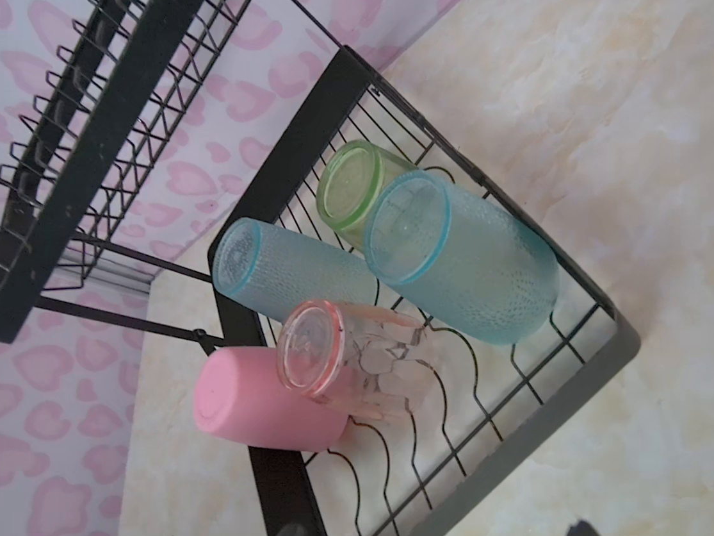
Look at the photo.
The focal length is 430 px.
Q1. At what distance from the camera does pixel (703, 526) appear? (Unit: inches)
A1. Roughly 7.5 in from the viewpoint.

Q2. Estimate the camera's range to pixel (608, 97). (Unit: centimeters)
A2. It's about 30.9 cm away.

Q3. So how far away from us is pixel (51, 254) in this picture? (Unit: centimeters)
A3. I'd say 28.6 cm.

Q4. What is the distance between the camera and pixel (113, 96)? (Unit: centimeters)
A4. Approximately 25.0 cm.

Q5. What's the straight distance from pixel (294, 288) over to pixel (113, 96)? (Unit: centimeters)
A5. Roughly 15.4 cm.

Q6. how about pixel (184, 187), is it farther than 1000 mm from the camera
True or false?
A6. false

